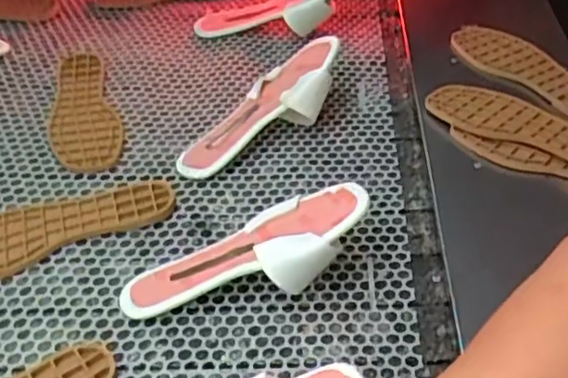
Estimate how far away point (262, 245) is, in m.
0.630
